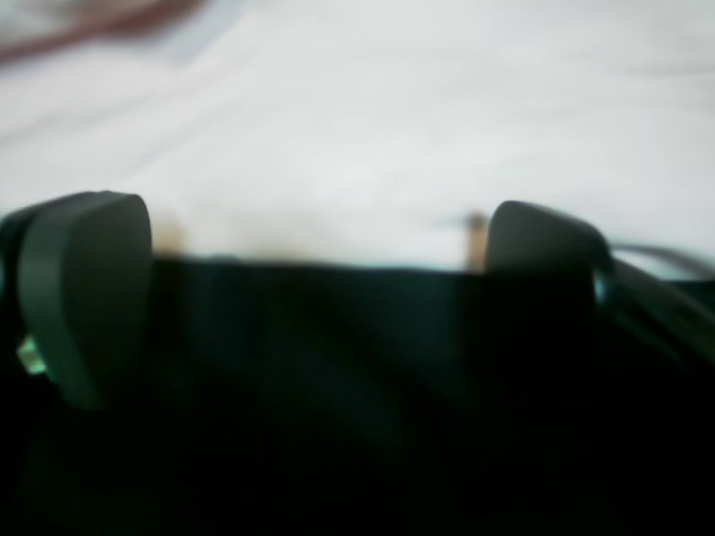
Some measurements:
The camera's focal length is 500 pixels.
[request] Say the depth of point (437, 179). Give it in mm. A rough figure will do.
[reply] 160 mm
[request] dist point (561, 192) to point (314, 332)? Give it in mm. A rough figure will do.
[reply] 88 mm
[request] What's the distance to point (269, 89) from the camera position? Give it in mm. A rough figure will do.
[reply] 167 mm
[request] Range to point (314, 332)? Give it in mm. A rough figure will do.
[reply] 164 mm
